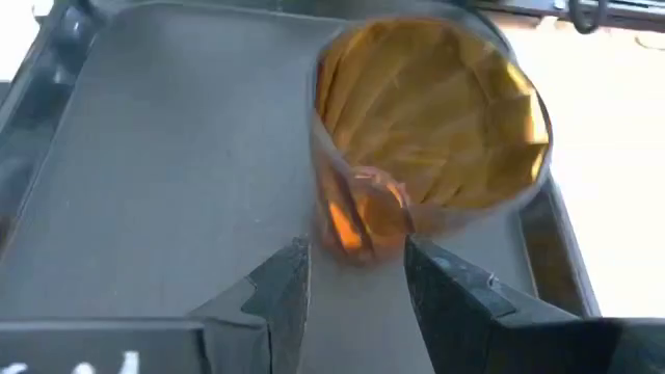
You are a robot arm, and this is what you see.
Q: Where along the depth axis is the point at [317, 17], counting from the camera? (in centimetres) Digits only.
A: 31.9
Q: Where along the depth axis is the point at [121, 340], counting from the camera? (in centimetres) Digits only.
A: 3.5
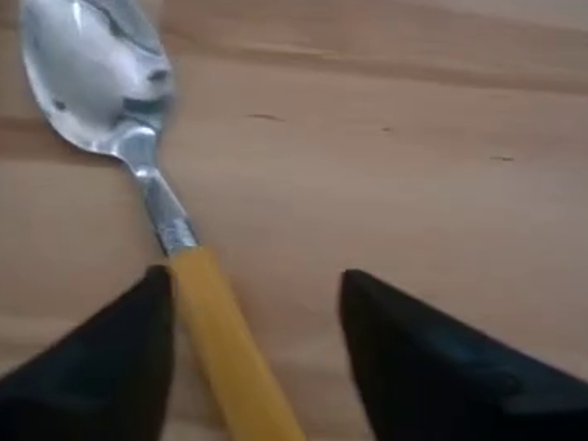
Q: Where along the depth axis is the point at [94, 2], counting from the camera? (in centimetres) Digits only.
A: 15.8
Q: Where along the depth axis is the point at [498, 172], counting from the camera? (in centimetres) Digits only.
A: 17.8
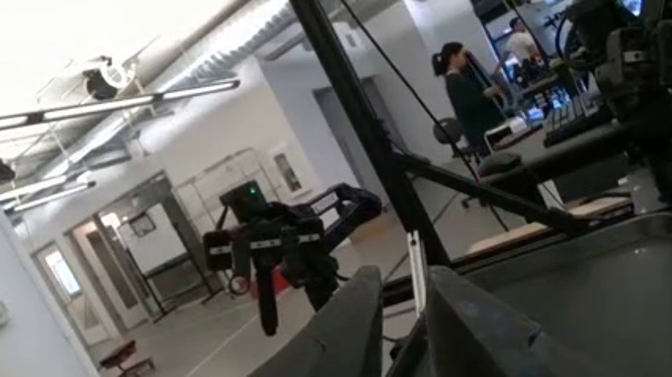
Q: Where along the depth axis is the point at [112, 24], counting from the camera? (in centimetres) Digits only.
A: 413.3
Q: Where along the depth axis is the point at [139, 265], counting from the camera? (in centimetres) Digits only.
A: 543.5
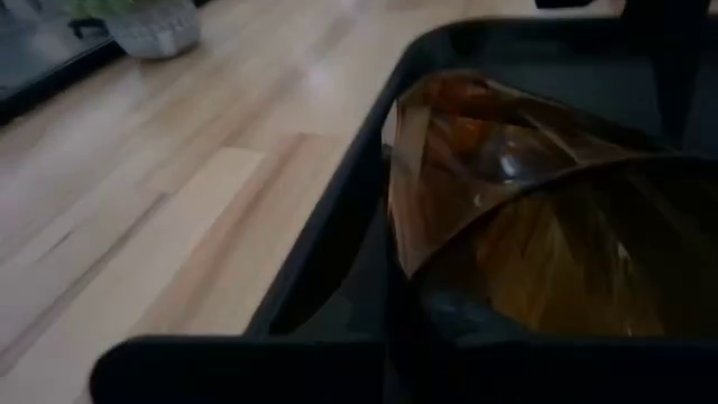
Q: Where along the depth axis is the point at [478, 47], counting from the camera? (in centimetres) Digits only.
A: 29.3
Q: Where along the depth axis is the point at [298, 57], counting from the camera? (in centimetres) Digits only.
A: 35.7
